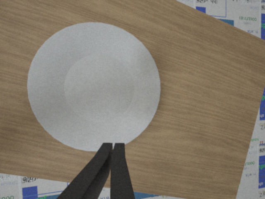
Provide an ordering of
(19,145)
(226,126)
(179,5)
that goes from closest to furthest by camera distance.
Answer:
(19,145)
(179,5)
(226,126)

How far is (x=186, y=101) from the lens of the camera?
262 mm

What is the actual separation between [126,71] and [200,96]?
172 millimetres

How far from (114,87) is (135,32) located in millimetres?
117

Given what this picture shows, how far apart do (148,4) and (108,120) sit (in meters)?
0.24

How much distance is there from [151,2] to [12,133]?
35.6 cm

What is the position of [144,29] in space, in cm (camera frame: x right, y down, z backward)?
(2.4, -14.1, -24.2)

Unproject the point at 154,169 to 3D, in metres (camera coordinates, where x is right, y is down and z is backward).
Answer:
(0.047, 0.148, -0.255)

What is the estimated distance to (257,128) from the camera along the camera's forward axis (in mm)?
297

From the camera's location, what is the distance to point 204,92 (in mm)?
269

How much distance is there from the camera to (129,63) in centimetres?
23.2

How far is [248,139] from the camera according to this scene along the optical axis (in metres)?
0.29

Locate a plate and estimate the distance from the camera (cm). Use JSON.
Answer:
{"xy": [93, 86], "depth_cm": 22.5}

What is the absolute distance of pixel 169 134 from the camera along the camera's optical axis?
0.26 m

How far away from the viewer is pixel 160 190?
25.9 cm

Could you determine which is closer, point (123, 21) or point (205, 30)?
point (123, 21)

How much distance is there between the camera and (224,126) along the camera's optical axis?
28.1cm

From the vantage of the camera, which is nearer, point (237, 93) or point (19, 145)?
point (19, 145)
